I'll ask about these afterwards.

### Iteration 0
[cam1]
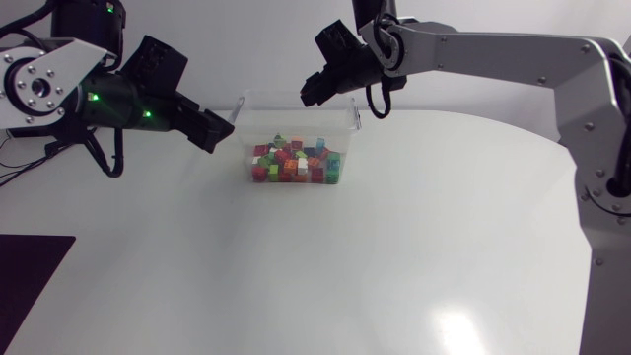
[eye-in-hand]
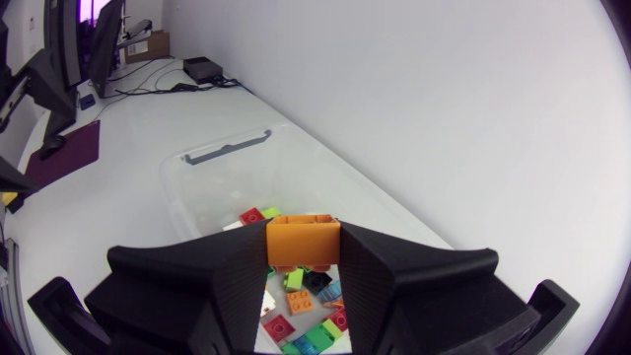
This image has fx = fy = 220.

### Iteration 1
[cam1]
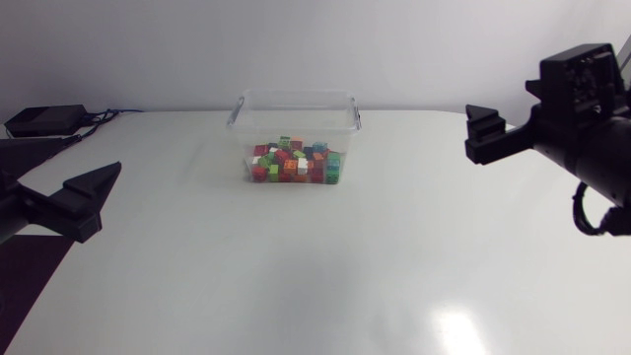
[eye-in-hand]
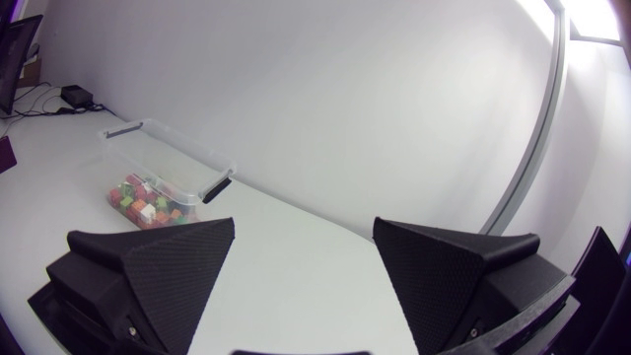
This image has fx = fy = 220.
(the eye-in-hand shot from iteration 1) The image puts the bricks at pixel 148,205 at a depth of thirty-three centimetres.
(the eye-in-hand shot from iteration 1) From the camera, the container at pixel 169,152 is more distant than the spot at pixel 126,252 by forty-three centimetres.
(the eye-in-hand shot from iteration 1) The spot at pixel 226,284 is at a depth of thirty-eight centimetres.
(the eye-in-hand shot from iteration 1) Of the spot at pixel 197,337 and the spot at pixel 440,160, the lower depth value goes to the spot at pixel 197,337.
